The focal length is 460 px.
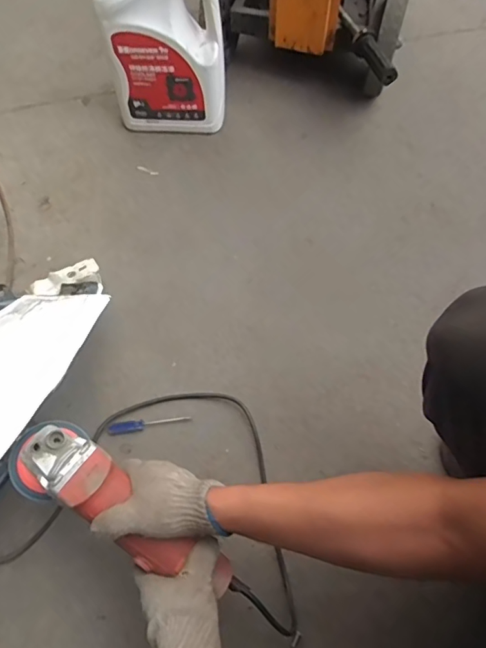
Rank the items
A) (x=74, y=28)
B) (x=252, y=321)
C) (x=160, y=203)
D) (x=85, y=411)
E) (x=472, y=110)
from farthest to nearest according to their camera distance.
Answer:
(x=74, y=28), (x=472, y=110), (x=160, y=203), (x=252, y=321), (x=85, y=411)

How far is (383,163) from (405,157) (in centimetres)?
5.1

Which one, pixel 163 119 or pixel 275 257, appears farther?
pixel 163 119

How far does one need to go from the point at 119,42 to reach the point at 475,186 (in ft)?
2.327

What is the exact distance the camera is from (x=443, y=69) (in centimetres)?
103.4

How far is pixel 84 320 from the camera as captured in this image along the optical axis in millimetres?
604

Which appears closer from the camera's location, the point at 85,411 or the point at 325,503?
the point at 325,503

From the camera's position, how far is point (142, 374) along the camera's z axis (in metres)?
0.728

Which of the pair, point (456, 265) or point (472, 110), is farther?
point (472, 110)

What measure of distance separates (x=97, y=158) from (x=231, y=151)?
0.269 m

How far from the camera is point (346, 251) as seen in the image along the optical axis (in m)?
0.819

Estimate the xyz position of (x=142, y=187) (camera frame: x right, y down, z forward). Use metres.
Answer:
(-0.194, -0.264, 0.883)

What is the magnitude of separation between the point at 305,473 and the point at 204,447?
15.2 centimetres

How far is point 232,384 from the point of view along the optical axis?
70.8cm

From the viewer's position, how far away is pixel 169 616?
0.433 metres

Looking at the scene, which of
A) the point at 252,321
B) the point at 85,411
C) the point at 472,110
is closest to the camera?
the point at 85,411

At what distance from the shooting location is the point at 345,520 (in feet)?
1.305

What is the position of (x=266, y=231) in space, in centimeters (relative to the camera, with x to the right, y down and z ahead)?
(4.3, -17.0, 83.8)

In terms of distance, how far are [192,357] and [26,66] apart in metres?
0.752

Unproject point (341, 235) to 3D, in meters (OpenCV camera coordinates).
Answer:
(0.182, -0.163, 0.835)

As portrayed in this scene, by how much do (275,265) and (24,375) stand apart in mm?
443

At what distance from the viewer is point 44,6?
115.2cm

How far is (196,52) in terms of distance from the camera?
0.797 meters
